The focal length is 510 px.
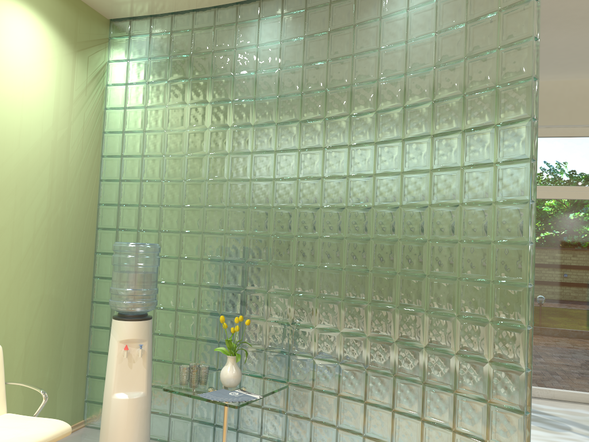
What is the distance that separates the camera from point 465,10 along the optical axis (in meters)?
2.80

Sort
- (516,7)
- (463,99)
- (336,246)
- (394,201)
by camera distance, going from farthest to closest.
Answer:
1. (336,246)
2. (394,201)
3. (463,99)
4. (516,7)

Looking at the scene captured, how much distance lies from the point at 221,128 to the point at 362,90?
1152mm

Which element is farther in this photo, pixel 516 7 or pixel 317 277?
pixel 317 277

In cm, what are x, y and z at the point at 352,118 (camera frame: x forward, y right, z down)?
(330, 38, -66)

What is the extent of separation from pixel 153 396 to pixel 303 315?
57.1 inches

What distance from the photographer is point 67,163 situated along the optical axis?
385 cm

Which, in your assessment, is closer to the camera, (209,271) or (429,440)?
(429,440)

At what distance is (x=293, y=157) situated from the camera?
3556mm

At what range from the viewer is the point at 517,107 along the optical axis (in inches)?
99.2

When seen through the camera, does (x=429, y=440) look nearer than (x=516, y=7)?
No

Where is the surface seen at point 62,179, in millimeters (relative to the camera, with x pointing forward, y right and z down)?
(3808, -1733, -311)

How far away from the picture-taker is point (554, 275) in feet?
18.6

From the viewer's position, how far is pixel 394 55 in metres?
3.14

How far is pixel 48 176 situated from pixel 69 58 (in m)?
0.91

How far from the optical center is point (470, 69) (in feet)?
9.05

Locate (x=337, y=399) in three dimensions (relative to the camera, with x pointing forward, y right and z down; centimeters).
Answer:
(323, 27, 113)

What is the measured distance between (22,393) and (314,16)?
10.8ft

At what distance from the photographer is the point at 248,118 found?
3764mm

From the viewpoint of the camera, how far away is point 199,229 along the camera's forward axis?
3.88 metres

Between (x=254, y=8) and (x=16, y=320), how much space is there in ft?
9.08

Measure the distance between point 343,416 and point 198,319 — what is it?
51.1 inches

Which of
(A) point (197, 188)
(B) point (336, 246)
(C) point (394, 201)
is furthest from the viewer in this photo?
(A) point (197, 188)
